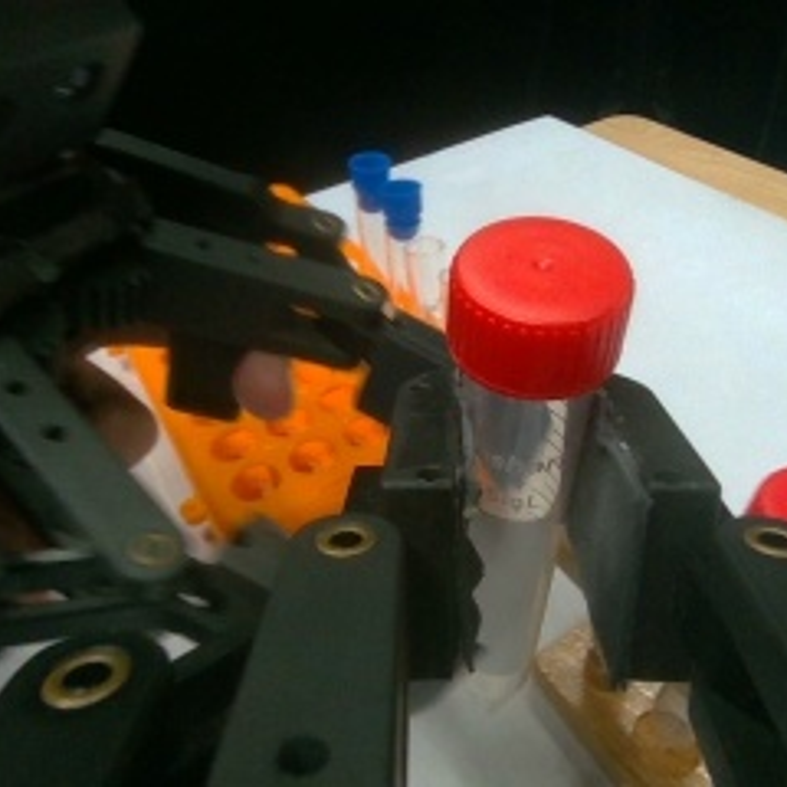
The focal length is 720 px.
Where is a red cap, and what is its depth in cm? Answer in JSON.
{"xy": [539, 270], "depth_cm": 6.9}
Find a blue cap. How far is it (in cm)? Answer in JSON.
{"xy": [368, 165], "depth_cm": 28.3}
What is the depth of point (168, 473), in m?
0.32
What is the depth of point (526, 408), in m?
0.07
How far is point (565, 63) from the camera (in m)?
1.47
